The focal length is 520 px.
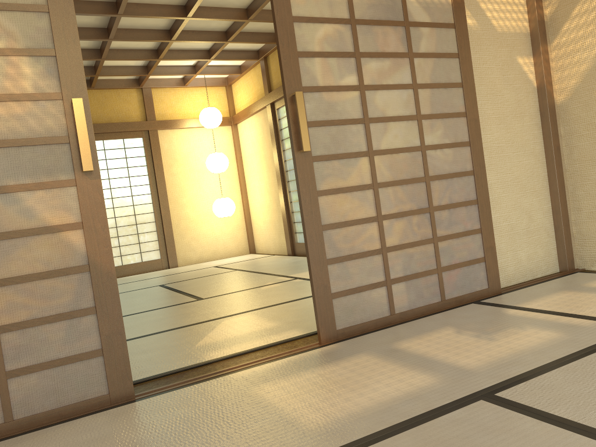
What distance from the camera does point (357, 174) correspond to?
2.80m

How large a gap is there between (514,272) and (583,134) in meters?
1.04

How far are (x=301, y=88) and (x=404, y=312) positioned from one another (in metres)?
1.35

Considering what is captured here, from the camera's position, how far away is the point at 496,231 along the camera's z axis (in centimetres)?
340

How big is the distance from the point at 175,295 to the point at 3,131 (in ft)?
10.7

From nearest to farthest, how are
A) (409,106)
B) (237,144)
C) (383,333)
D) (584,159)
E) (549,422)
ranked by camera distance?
(549,422), (383,333), (409,106), (584,159), (237,144)

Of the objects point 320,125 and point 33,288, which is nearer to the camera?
point 33,288

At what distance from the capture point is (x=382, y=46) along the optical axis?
9.51 ft

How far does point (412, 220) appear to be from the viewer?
9.70 feet

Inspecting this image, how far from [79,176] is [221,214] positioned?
19.4ft

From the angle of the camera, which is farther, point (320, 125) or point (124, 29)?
point (124, 29)

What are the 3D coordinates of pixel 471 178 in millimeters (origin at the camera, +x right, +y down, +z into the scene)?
(1069, -278, 3176)

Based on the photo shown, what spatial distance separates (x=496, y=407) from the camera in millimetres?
1637

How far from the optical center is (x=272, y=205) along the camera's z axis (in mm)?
8032

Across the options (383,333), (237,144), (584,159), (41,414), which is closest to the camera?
(41,414)

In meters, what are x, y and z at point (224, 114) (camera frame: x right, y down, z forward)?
(-1.26, -1.85, 8.81)

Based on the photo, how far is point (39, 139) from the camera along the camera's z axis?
209 cm

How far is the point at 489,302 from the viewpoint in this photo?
9.92 feet

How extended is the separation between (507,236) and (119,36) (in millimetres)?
4841

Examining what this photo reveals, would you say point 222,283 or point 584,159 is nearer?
point 584,159

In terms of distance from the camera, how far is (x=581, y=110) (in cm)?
347

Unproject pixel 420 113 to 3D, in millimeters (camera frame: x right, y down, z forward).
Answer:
(712, -638, 2999)

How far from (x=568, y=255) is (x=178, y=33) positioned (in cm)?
477
